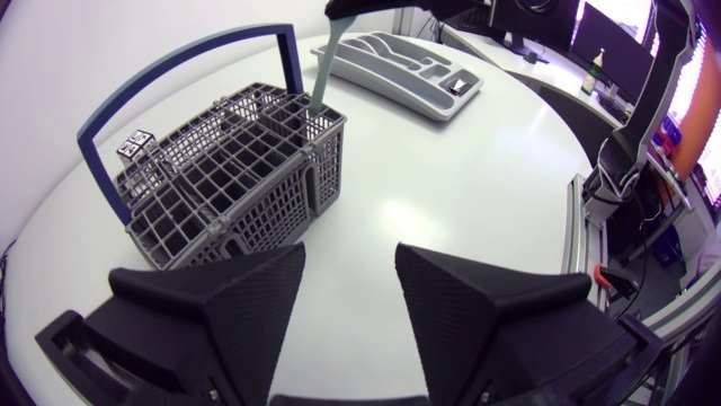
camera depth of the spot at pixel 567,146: 47.2 cm
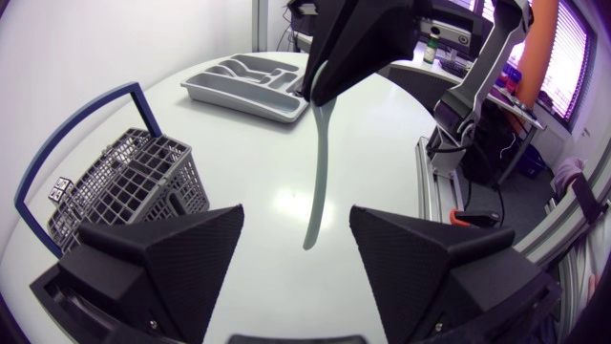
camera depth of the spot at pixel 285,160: 40.8 cm
